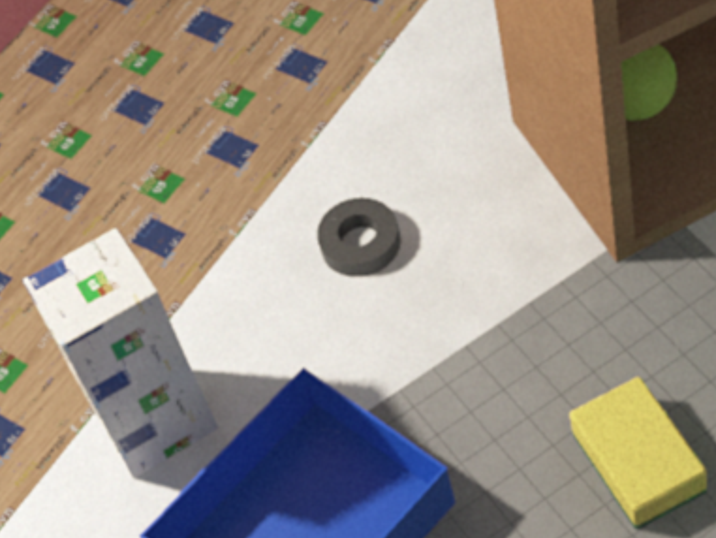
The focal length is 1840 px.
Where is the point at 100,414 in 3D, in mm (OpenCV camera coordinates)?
(-185, 104, 1330)

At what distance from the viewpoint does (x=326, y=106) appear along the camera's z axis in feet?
9.24

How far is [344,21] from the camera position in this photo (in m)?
2.91

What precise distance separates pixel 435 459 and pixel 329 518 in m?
0.10

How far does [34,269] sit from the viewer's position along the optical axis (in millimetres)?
2727

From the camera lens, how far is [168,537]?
1346mm

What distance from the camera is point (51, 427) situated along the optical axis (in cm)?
256.3

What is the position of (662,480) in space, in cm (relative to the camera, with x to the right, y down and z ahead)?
(21.4, 14.8, 129.7)

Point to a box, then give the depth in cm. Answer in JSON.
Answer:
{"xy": [123, 350], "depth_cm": 129.3}

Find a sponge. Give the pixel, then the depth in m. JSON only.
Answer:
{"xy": [638, 452], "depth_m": 1.312}

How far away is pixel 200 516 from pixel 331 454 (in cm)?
10.8

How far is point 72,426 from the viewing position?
256.0 cm

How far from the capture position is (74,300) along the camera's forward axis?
50.16 inches

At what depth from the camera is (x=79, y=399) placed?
258.2 centimetres
